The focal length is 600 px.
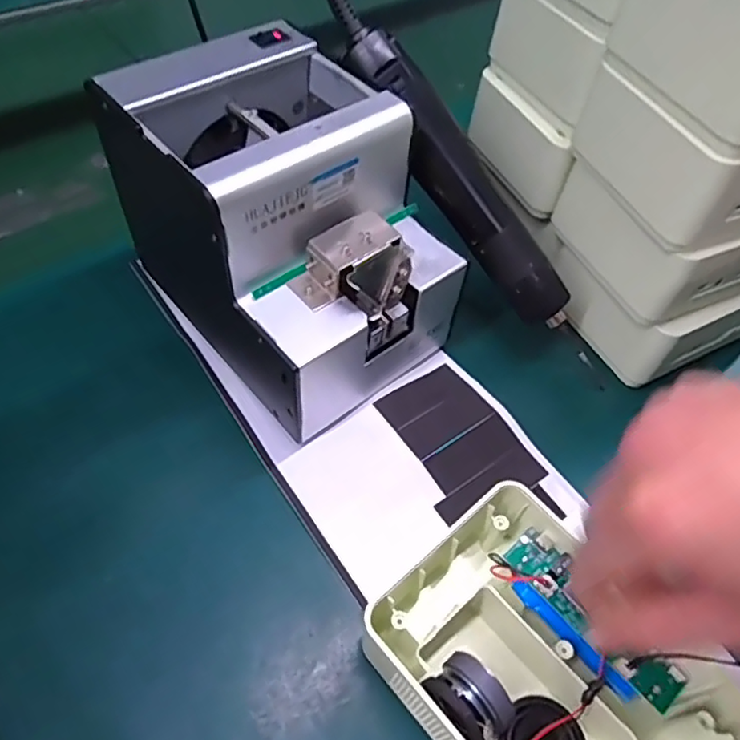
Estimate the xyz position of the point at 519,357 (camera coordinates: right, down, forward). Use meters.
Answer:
(0.101, -0.008, 0.408)

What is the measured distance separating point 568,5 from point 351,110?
0.144 metres

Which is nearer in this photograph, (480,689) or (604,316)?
(480,689)

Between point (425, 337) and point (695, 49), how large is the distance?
8.40 inches

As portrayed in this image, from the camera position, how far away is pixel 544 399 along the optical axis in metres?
0.406

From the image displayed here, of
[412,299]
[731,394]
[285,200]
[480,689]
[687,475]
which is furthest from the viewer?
[412,299]

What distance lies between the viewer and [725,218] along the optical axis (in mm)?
304

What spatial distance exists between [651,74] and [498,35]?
13.9cm

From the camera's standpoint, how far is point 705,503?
183 mm

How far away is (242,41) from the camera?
0.341 meters

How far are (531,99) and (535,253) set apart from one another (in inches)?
4.08

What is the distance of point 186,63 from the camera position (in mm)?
324

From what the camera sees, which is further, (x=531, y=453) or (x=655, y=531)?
(x=531, y=453)

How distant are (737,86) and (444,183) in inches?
6.02

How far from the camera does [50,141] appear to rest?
51.7cm

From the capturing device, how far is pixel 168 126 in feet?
1.022

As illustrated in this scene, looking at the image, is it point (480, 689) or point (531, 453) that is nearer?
point (480, 689)

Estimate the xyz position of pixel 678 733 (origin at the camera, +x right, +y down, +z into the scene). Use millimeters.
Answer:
(141, 167, 276)

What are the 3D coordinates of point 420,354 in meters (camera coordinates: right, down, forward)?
(0.034, -0.010, 0.402)

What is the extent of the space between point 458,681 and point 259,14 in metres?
0.808

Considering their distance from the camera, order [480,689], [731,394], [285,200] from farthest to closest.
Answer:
[285,200] → [480,689] → [731,394]

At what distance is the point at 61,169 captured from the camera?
50.1cm

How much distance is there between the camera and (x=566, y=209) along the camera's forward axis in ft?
1.244
